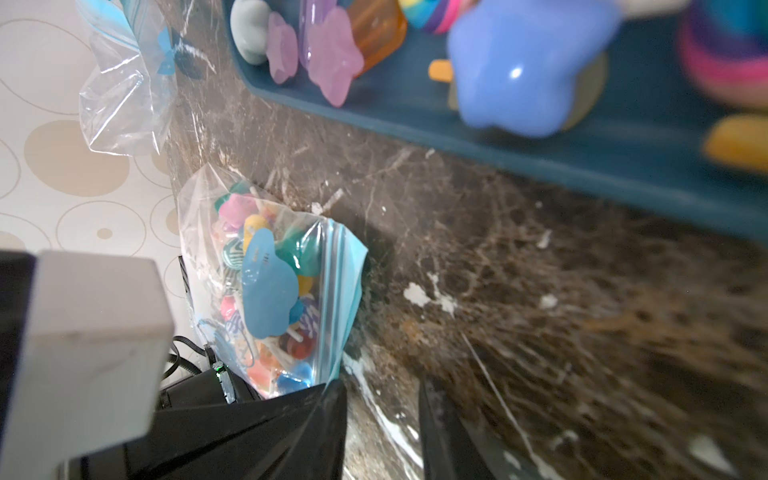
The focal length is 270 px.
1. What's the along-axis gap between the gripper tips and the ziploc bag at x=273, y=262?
About 4.3 cm along the axis.
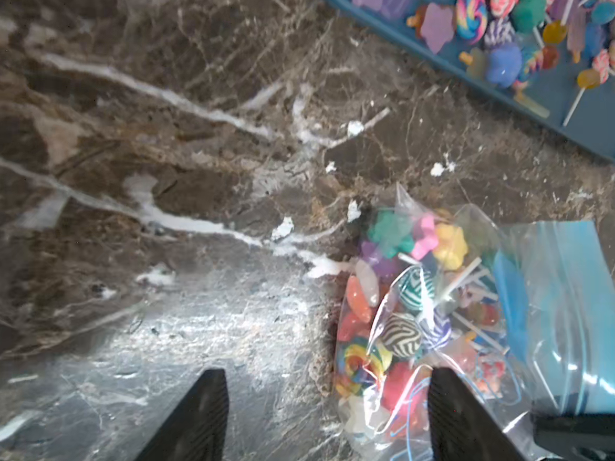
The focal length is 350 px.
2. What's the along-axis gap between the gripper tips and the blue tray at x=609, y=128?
About 23.3 cm along the axis.
